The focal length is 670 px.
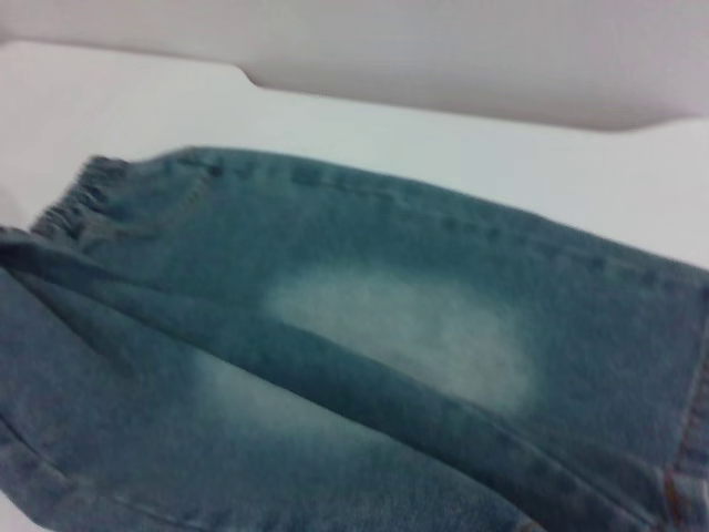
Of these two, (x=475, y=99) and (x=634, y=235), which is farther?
(x=475, y=99)

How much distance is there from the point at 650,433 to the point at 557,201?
161mm

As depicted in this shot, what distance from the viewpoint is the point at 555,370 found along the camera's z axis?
368 millimetres

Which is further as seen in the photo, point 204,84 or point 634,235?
point 204,84

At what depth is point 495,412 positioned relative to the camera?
0.36 metres

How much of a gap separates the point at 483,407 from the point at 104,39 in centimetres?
53.6

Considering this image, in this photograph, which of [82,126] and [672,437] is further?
[82,126]

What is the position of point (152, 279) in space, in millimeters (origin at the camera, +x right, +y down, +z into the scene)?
(-156, 9, 501)

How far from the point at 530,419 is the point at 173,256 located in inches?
11.54

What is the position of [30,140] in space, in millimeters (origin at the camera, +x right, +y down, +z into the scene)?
(-327, -126, 668)

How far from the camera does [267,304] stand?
455 mm

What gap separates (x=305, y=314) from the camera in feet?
1.44

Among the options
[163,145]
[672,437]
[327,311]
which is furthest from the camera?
[163,145]

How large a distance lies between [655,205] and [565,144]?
0.263 feet

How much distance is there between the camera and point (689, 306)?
1.223 feet

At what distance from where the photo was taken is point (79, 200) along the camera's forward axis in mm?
577

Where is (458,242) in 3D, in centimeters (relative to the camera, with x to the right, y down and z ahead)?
(6.4, -1.7, 44.4)

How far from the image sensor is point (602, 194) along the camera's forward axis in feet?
1.41

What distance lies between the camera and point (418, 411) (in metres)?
0.37

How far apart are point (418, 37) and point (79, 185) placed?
0.32 metres

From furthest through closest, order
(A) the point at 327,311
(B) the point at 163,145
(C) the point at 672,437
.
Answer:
1. (B) the point at 163,145
2. (A) the point at 327,311
3. (C) the point at 672,437

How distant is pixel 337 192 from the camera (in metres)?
0.51

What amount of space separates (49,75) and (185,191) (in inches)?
12.41
